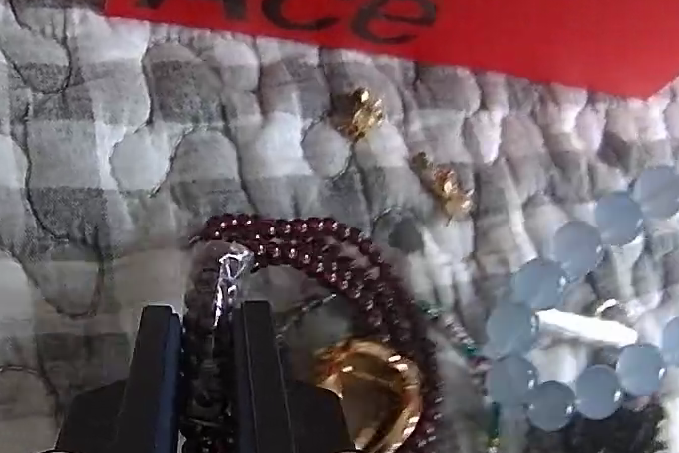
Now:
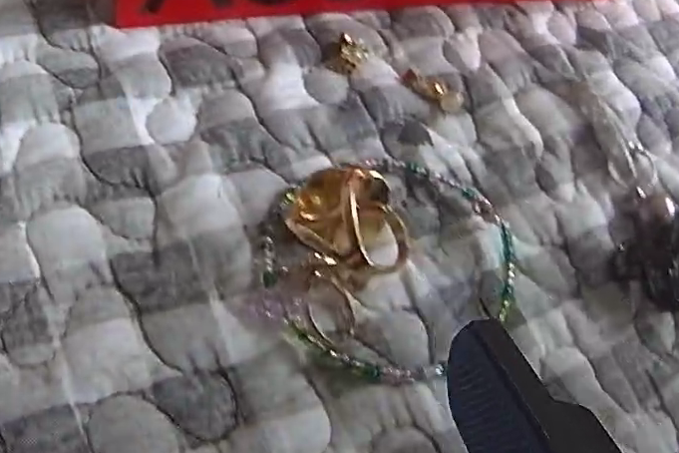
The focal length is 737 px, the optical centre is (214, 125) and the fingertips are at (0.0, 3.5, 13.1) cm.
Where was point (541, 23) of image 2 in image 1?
[570, 117]
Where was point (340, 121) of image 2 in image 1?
[331, 202]
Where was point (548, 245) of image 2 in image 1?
[510, 397]
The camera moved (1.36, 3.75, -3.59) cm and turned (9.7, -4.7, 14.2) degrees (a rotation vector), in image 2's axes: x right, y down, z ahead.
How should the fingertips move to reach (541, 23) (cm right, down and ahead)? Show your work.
Same point in image 1: (570, 117)
Lens distortion: significant, but it mostly cancels in the depth
Without the rotation = (570, 117) rotated by (-9.7, 4.7, -14.2) degrees = (650, 144)
Disparity in y = 144 − 23 = 121 px
Pixels from centre = 144 − 125 = 19 px
Depth = (focal length × move down − pixels from centre × move ahead) ÷ disparity = (737 × 3.75 − 19 × (-3.59)) ÷ 121 = (2763.75 − (-68.21)) ÷ 121 = 2831.96 ÷ 121 = 23.4 cm
Right of the camera ≈ 11.3 cm
Down from the camera ≈ -3.5 cm
Offset = (right, down, depth) − fingertips = (11.3, -3.5, 23.4) − (0.0, 3.5, 13.1) = (11.3, -7.0, 10.3) cm
If I closed now, would that point be between the fingertips? no
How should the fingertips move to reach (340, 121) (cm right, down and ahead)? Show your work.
Same point in image 1: (331, 202)
Lens distortion: small
Without the rotation = (331, 202) rotated by (-9.7, 4.7, -14.2) degrees = (430, 292)
Disparity in y = 292 − 121 = 171 px
Pixels from centre = 292 − 125 = 167 px
Depth = (focal length × move down − pixels from centre × move ahead) ÷ disparity = (737 × 3.75 − 167 × (-3.59)) ÷ 171 = (2763.75 − (-599.53)) ÷ 171 = 3363.28 ÷ 171 = 19.7 cm
Right of the camera = (x − centre x) × depth ÷ focal length = (340 − 214) × 19.7 ÷ 737 = 3.4 cm
Down from the camera = (y − centre y) × depth ÷ focal length = (121 − 125) × 19.7 ÷ 737 = -0.1 cm
Offset = (right, down, depth) − fingertips = (3.4, -0.1, 19.7) − (0.0, 3.5, 13.1) = (3.4, -3.6, 6.6) cm
If I closed now, would that point be between the fingertips? no
